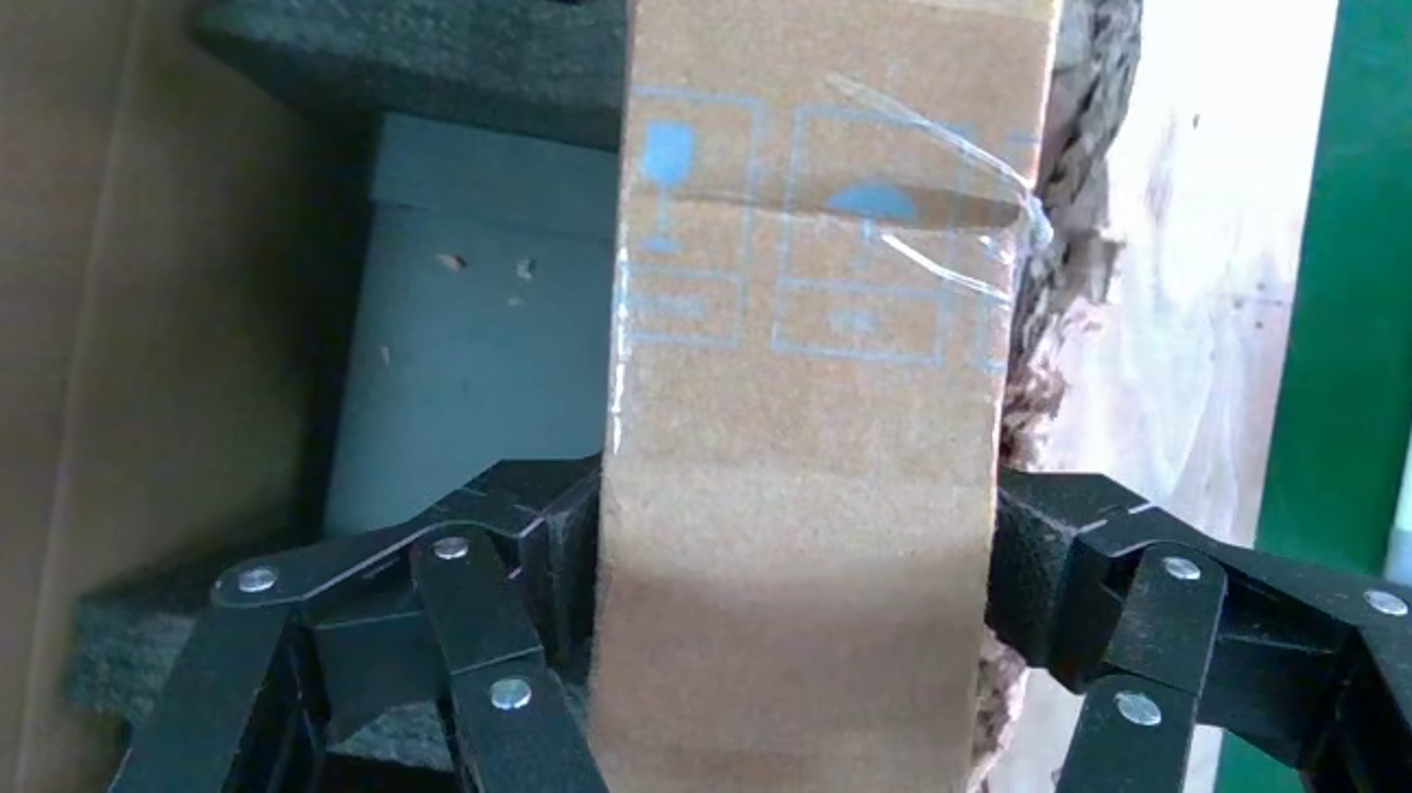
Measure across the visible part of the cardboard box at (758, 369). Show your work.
Actual span ≈ 4.9 cm
Opposite edges: (612, 362), (1000, 383)
Apparent span = sqrt((1000 - 612)^2 + (383 - 362)^2) = 389 px
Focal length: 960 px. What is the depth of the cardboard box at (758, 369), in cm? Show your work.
Distance from the camera = focal length * actual span / apparent span = 960 * 4.9 / 389 = 12.1 cm
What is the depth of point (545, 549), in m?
0.118
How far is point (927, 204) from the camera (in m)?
0.116
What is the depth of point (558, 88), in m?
0.359
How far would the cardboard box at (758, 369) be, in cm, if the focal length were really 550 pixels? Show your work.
Distance from the camera = focal length * actual span / apparent span = 550 * 4.9 / 389 = 6.9 cm
